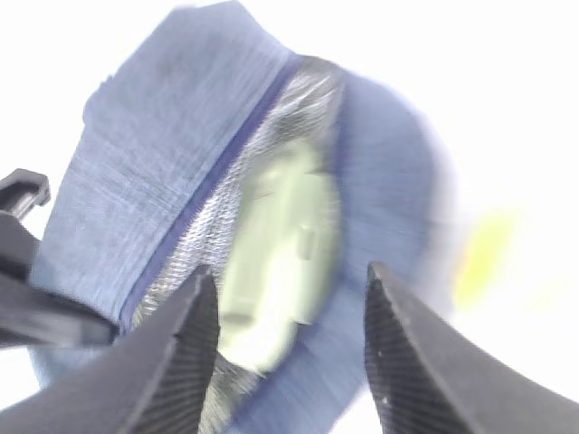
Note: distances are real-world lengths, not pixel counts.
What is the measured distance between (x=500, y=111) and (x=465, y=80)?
0.026 metres

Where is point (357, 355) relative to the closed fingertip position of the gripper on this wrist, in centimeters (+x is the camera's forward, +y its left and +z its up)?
(6.8, -2.9, -4.1)

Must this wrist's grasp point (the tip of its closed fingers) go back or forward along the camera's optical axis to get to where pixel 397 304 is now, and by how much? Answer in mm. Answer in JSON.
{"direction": "back", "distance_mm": 27}

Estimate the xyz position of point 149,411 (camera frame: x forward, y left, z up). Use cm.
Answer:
(6.5, 2.1, -3.1)

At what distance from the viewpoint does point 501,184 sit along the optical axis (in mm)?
183

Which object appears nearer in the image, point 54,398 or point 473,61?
point 54,398

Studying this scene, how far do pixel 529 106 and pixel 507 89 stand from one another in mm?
13

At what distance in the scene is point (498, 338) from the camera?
0.176 meters

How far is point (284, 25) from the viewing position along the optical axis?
37.5 cm

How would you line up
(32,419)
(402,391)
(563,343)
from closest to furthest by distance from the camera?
(32,419), (402,391), (563,343)

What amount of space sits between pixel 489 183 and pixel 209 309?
0.443 ft

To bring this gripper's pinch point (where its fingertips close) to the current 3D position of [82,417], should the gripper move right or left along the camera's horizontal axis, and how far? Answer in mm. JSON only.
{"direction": "left", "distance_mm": 26}

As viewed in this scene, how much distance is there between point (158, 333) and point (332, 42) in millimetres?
267

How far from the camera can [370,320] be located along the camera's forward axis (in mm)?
106

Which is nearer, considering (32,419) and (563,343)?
(32,419)

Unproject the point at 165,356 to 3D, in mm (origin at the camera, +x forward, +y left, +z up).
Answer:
(76, 21, -27)

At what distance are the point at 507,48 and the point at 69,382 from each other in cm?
19.6

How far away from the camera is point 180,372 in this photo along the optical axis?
0.274 ft

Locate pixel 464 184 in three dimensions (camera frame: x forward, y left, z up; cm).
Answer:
(19.8, -7.7, 0.7)

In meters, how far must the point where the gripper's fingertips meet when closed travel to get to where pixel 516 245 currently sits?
0.104

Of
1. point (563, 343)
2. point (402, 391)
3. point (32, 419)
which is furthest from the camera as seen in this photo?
point (563, 343)

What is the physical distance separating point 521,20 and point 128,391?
0.646ft

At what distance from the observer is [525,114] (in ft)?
0.584

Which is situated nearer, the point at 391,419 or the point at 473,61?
the point at 391,419

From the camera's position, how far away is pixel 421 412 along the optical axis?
2.87 inches

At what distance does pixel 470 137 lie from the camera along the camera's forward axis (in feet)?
0.651

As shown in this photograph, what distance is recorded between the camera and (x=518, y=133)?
0.179 metres
